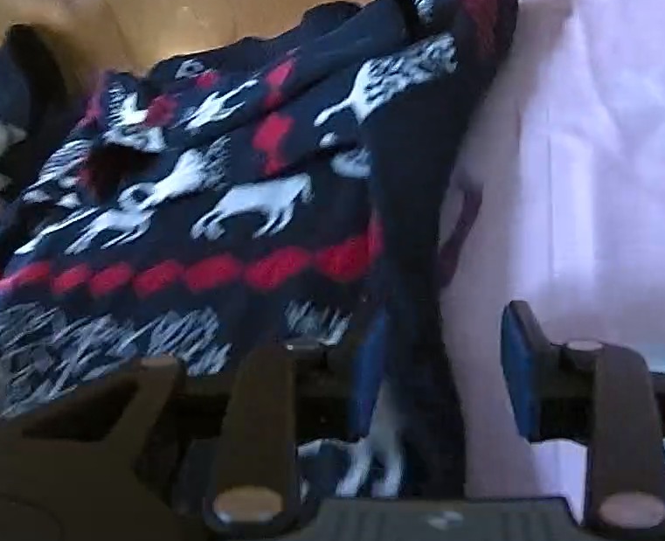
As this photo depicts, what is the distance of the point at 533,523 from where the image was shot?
0.187 feet

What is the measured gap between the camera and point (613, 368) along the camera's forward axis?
0.088 meters

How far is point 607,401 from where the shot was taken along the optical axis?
3.06 inches

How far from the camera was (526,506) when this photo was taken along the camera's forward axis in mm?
59

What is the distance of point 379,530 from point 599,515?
2.1 cm

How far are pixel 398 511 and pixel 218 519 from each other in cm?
1.8

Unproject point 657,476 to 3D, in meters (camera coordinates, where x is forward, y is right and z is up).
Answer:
(0.061, 0.033, -0.023)

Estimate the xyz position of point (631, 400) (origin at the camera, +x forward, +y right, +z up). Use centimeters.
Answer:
(7.8, 3.8, -1.8)

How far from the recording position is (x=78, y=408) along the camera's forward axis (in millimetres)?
84

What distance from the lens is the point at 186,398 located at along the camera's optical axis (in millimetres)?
92

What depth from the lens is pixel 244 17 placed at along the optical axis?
0.514 meters

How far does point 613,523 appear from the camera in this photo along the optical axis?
0.181 ft

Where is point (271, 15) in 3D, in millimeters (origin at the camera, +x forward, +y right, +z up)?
(506, -56, 206)

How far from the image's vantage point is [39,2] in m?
0.561
